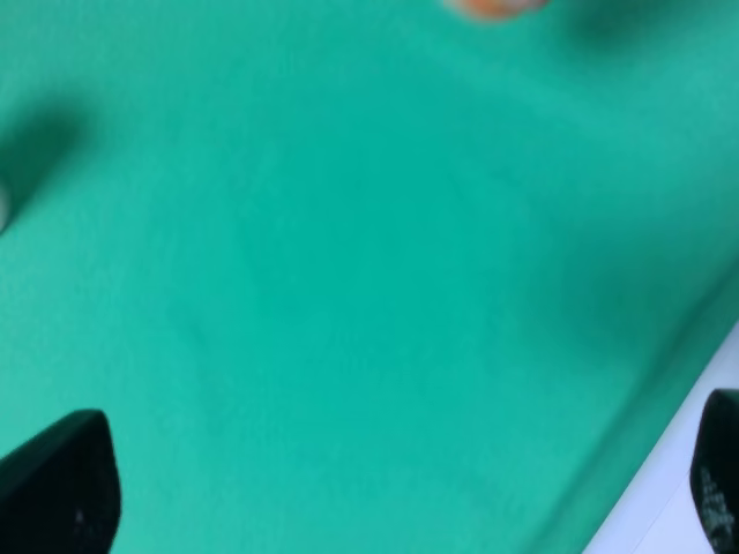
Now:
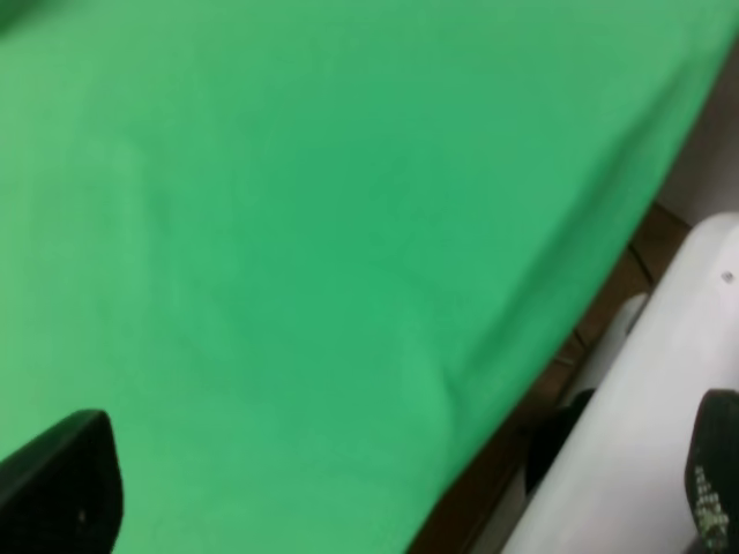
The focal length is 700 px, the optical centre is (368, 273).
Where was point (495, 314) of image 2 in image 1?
[536, 514]
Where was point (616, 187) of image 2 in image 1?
[672, 362]
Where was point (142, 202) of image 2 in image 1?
[191, 393]
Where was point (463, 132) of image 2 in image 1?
[510, 299]
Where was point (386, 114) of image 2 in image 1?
[428, 280]
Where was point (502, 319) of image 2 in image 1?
[543, 519]
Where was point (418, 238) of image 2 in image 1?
[461, 429]
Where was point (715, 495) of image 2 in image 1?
on the gripper
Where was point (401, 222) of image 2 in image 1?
[443, 410]
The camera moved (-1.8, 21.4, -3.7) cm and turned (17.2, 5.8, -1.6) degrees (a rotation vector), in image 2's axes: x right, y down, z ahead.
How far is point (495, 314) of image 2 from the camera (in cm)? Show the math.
Same point in image 1: (536, 514)
Lens distortion: small
Without the rotation = (536, 514) rotated by (-17.2, -5.8, 1.6) degrees = (473, 781)
Shift in y = 781 - 314 = 467 px
Pixels from centre = 781 - 273 = 508 px
Depth = (focal length * move down - pixels from centre * move ahead) / shift = (700 * 21.4 - 508 * (-3.7)) / 467 = (14980 - (-1879.6)) / 467 = 16859.6 / 467 = 36.1 cm
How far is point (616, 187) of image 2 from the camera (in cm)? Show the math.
Same point in image 1: (672, 362)
Lens distortion: small
Without the rotation = (672, 362) rotated by (-17.2, -5.8, 1.6) degrees = (608, 591)
Shift in y = 591 - 187 = 404 px
Pixels from centre = 591 - 273 = 318 px
Depth = (focal length * move down - pixels from centre * move ahead) / shift = (700 * 21.4 - 318 * (-3.7)) / 404 = (14980 - (-1176.6)) / 404 = 16156.6 / 404 = 40.0 cm
